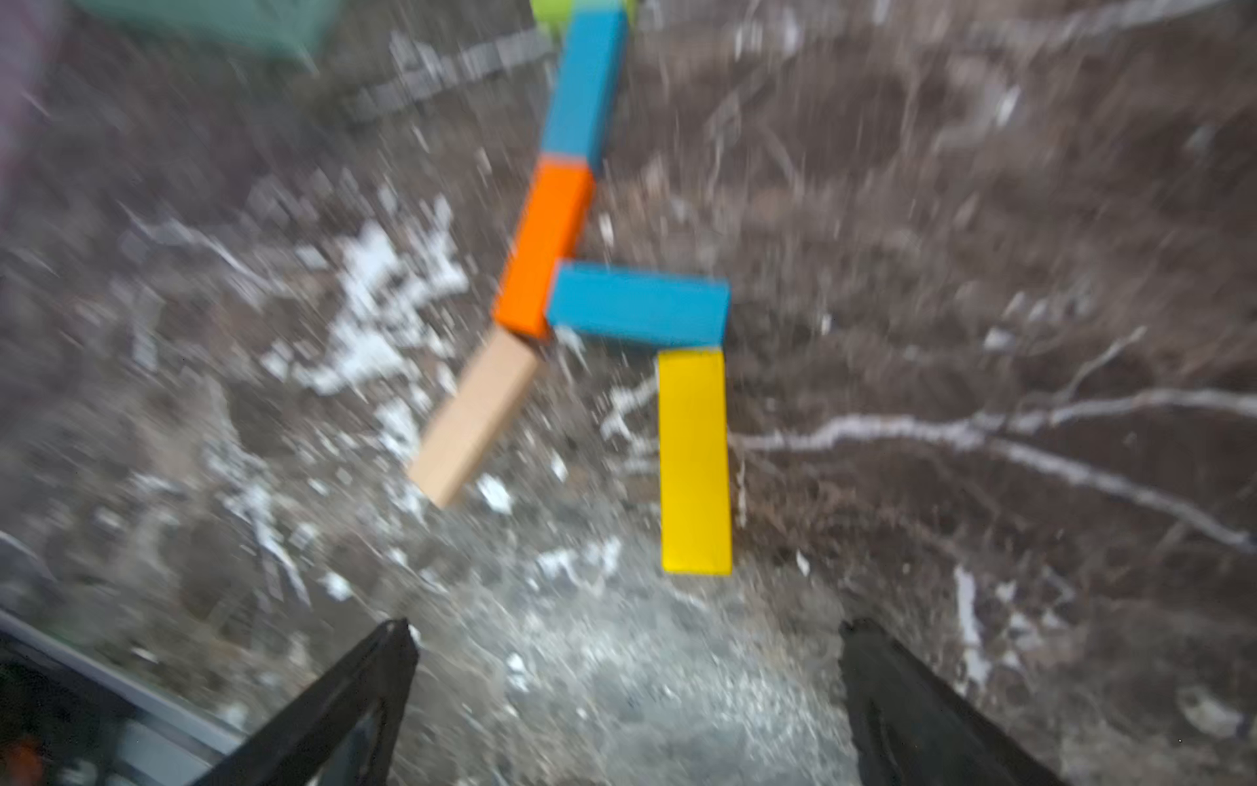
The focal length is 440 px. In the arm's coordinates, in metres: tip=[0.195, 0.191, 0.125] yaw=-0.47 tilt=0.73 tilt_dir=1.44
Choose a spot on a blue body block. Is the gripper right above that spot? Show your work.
Blue body block: at (656, 309)
Spot straight below the gripper: (692, 574)
Offset right in the image ≈ -0.014 m
Offset up in the image ≈ 0.111 m
Image right, in the arm's axes = (cos(yaw), sin(yaw)) = (cos(-0.47), sin(-0.47)) = (0.892, -0.453)
Image up, in the arm's axes = (-sin(yaw), cos(yaw)) = (0.453, 0.892)
Move = offset right × image right + offset up × image up = -0.014 × (0.892, -0.453) + 0.111 × (0.453, 0.892) = (0.038, 0.105) m
New position = tip + move = (0.195, 0.191) + (0.038, 0.105) = (0.233, 0.296) m
Length of the move = √(0.038² + 0.105²) = 0.112 m
Lined up (within 0.02 m)? 0.112 ≥ 0.02, so no
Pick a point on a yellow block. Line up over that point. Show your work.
Yellow block: at (691, 369)
Spot straight below the gripper: (692, 574)
Offset right in the image ≈ 0.002 m
Offset up in the image ≈ 0.083 m
Image right, in the arm's axes = (cos(yaw), sin(yaw)) = (cos(-0.47), sin(-0.47)) = (0.892, -0.453)
Image up, in the arm's axes = (-sin(yaw), cos(yaw)) = (0.453, 0.892)
Move = offset right × image right + offset up × image up = 0.002 × (0.892, -0.453) + 0.083 × (0.453, 0.892) = (0.039, 0.073) m
New position = tip + move = (0.195, 0.191) + (0.039, 0.073) = (0.234, 0.264) m
Length of the move = √(0.039² + 0.073²) = 0.083 m
Already lined up (within 0.02 m)? 0.083 ≥ 0.02, so no
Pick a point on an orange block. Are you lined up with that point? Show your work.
Orange block: at (560, 194)
Spot straight below the gripper: (692, 574)
Offset right in the image ≈ -0.064 m
Offset up in the image ≈ 0.175 m
Image right, in the arm's axes = (cos(yaw), sin(yaw)) = (cos(-0.47), sin(-0.47)) = (0.892, -0.453)
Image up, in the arm's axes = (-sin(yaw), cos(yaw)) = (0.453, 0.892)
Move = offset right × image right + offset up × image up = -0.064 × (0.892, -0.453) + 0.175 × (0.453, 0.892) = (0.022, 0.185) m
New position = tip + move = (0.195, 0.191) + (0.022, 0.185) = (0.217, 0.376) m
Length of the move = √(0.022² + 0.185²) = 0.186 m
Lined up (within 0.02 m)? 0.186 ≥ 0.02, so no
